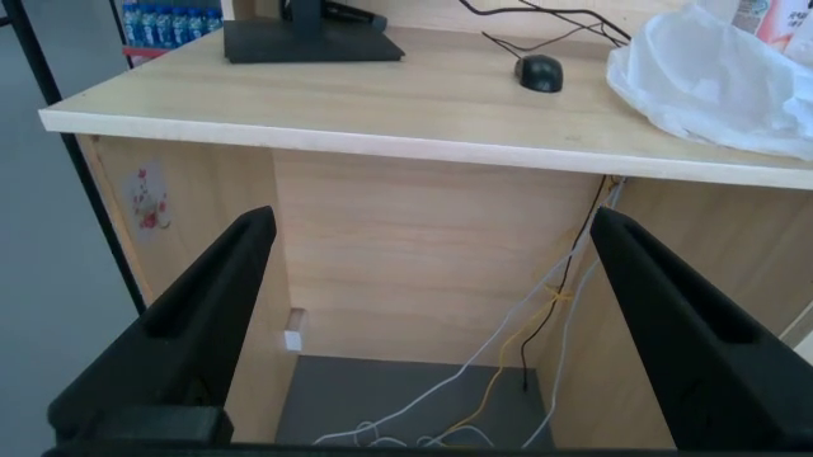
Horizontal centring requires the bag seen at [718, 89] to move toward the left.
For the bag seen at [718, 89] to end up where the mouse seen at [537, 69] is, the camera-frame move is 11.9 cm to the left, 6.7 cm up and 12.4 cm forward.
